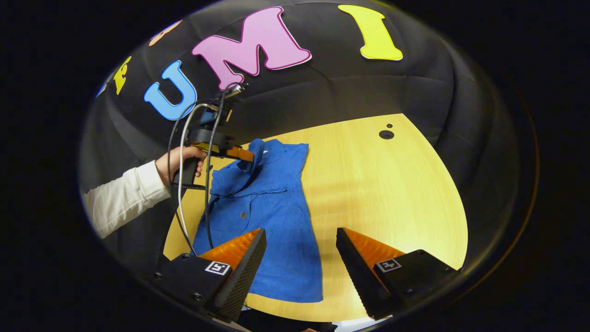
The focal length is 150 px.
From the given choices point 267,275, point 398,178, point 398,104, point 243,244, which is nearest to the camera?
point 243,244

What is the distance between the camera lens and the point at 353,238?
11.4 centimetres

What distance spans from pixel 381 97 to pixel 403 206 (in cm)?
45.4

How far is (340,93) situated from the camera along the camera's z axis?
451 mm

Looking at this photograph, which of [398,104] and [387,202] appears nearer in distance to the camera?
[387,202]

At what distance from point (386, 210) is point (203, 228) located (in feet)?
1.809

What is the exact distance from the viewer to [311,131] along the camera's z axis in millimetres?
601

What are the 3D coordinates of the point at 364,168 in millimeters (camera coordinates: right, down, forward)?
(191, -4, 381)

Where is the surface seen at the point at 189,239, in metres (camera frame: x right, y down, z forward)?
(-0.412, 0.306, 0.398)

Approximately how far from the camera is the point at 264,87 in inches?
17.51

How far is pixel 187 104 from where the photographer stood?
468 millimetres

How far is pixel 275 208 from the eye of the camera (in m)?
0.384

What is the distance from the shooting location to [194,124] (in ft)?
1.922

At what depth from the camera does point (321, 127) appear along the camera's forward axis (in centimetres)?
60.2

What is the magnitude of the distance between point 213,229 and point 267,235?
0.686 ft

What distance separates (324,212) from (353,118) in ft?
1.505

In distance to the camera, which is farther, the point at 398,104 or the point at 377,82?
the point at 398,104

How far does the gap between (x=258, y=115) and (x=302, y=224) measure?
0.504 m

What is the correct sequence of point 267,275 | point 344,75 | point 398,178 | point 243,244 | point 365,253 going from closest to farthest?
point 365,253, point 243,244, point 267,275, point 398,178, point 344,75

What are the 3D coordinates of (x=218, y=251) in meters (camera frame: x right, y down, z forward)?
(-0.061, 0.074, 0.088)

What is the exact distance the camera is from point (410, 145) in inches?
14.47

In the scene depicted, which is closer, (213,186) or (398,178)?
(398,178)

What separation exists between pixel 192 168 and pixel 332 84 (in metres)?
0.503
